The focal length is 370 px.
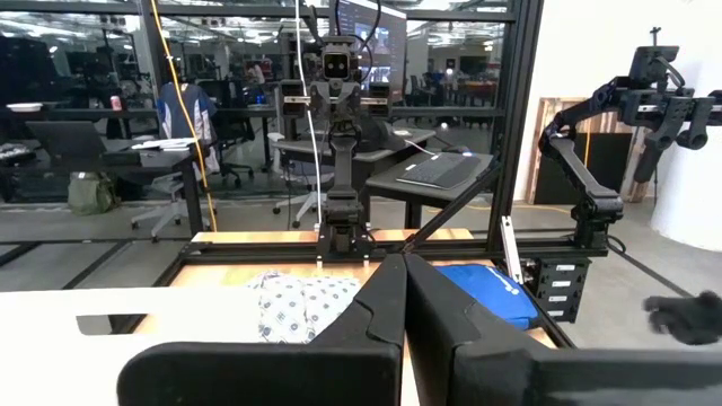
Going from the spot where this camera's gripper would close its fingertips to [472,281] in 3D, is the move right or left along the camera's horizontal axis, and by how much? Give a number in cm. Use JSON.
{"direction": "right", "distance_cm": 18.5}

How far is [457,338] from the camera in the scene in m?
0.06

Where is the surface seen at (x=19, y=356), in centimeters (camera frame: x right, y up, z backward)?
(-31.9, -14.0, -33.6)

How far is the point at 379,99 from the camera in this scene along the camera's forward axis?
0.61 metres

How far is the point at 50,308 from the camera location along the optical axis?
33.8 centimetres

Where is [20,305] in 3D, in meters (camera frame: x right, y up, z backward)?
(-0.320, -0.092, -0.337)

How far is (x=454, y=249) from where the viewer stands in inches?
31.98

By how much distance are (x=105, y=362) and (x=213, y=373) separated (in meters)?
0.41

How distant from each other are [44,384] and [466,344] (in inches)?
17.55

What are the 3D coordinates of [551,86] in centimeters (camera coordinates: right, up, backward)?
(135.4, 87.0, -262.9)

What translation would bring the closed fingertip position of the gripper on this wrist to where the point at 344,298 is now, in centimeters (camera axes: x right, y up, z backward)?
(-3.9, -11.5, -42.3)

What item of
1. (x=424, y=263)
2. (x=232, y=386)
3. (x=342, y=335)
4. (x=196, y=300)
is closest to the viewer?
(x=232, y=386)

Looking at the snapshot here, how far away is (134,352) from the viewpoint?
1.157ft

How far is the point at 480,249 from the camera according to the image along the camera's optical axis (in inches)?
31.62

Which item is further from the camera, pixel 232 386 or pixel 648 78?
pixel 648 78

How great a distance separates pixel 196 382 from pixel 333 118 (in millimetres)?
581

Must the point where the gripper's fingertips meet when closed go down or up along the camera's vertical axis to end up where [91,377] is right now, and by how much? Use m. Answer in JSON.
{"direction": "down", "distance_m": 0.145}

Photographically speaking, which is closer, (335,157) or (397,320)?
(397,320)

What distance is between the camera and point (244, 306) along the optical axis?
373mm

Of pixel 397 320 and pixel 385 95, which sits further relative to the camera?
pixel 385 95

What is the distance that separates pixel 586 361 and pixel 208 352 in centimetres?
3.7

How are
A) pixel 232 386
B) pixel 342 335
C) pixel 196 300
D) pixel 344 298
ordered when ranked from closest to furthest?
pixel 232 386 < pixel 342 335 < pixel 196 300 < pixel 344 298

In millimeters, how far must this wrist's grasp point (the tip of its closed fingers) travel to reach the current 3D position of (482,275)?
614

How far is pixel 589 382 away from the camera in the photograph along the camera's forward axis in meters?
0.04

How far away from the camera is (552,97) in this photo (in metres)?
2.64

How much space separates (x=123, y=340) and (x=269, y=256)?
41.1 centimetres

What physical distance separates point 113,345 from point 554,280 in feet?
2.54
